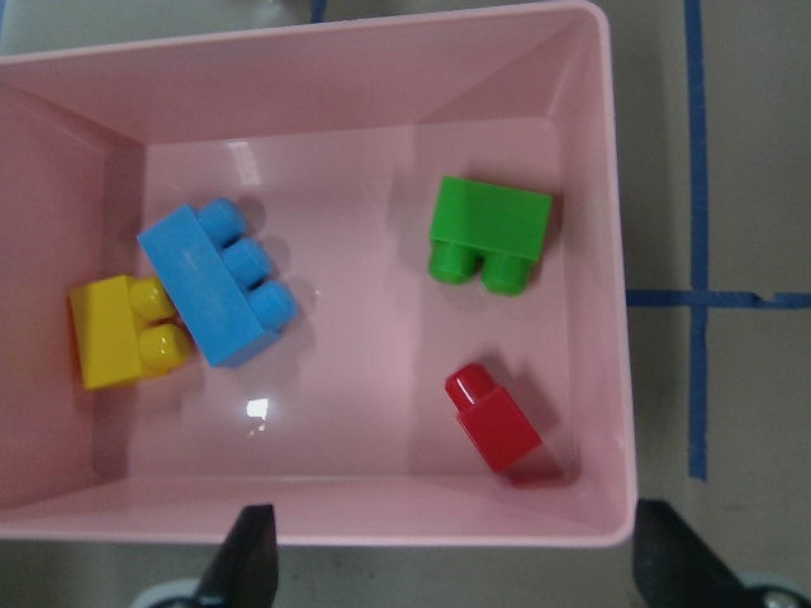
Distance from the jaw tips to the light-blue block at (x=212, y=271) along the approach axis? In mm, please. 194 mm
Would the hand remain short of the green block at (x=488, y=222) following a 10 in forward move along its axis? No
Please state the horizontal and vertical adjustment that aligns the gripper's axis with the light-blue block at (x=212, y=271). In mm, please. Left 128 mm and up 56 mm
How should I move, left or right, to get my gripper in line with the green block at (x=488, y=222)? Right
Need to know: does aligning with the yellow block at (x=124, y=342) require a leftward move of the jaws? Yes
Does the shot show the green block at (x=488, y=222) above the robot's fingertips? Yes
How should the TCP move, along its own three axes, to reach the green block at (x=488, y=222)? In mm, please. Right 33 mm, up 84 mm and forward 181 mm
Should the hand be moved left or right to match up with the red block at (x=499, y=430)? Right
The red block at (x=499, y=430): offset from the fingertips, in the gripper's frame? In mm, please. Right 38 mm, down 29 mm and forward 159 mm
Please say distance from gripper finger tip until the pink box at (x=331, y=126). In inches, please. 11.2 in
